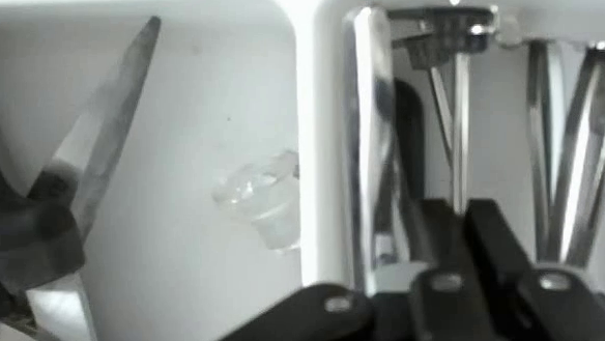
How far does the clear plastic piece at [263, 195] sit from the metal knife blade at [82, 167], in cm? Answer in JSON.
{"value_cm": 5.3}
